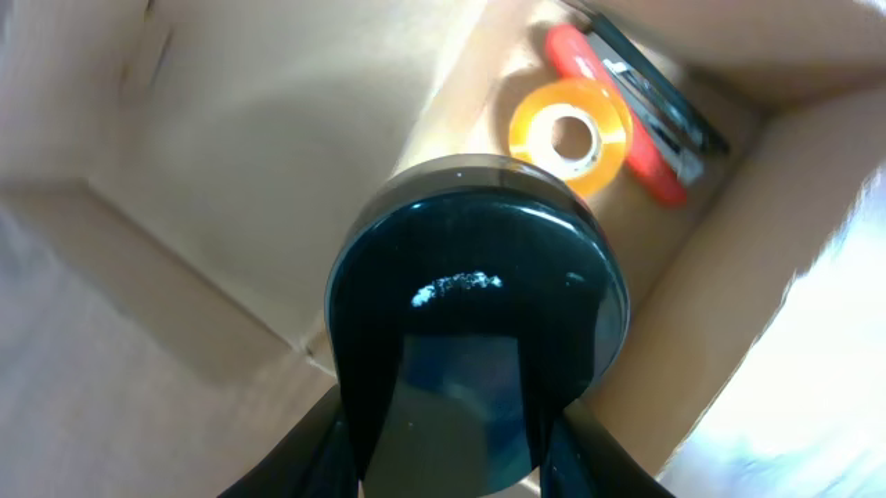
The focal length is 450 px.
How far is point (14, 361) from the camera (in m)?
0.307
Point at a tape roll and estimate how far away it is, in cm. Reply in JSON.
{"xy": [576, 97], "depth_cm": 20.0}
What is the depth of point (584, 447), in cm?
6.7
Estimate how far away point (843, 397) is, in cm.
23.7
